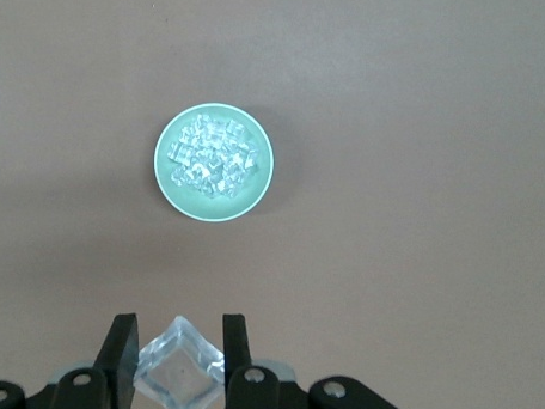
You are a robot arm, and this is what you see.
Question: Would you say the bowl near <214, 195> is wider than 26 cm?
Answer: no

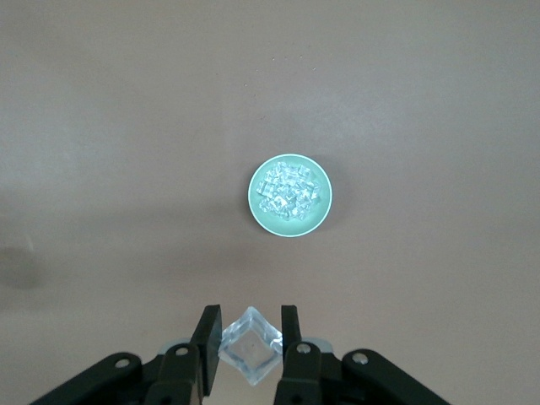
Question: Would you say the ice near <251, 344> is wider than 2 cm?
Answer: yes

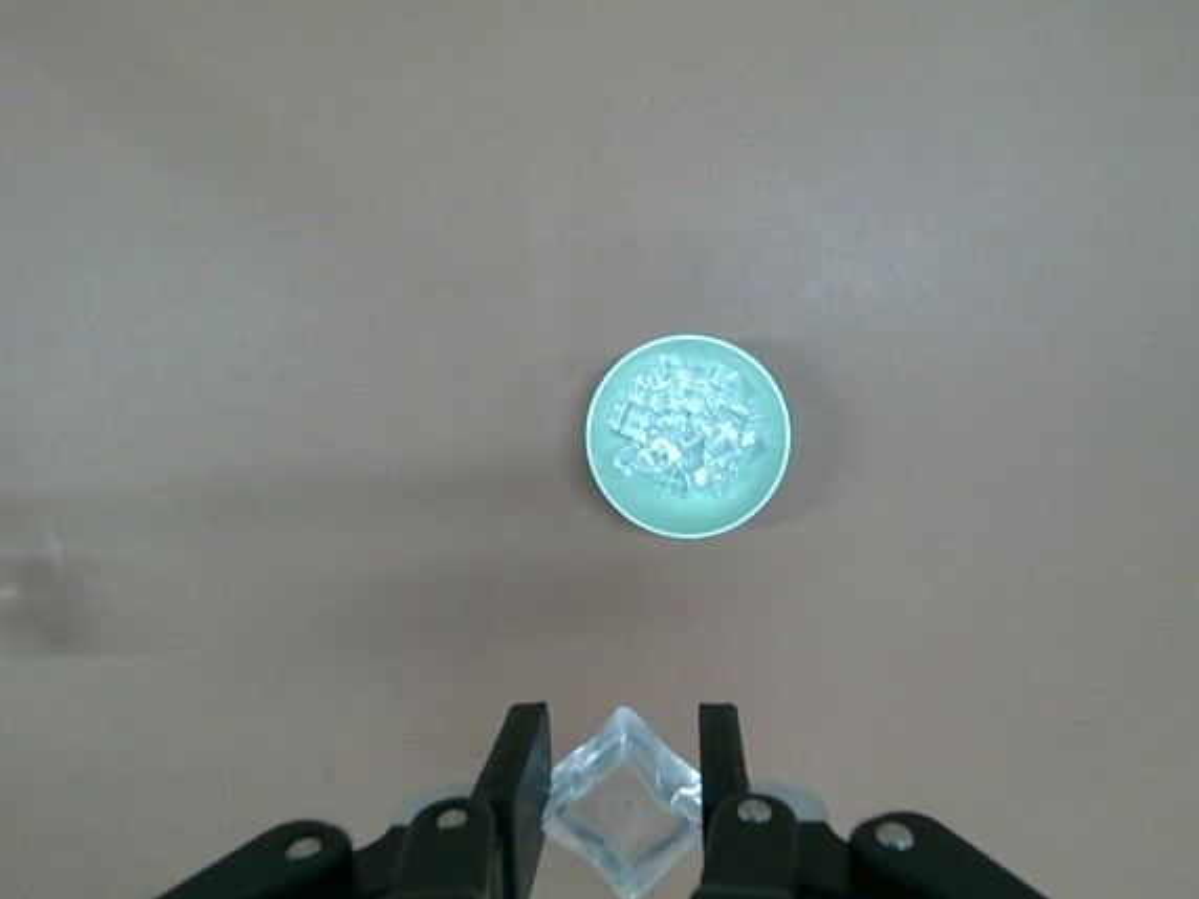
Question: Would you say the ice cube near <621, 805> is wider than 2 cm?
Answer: yes

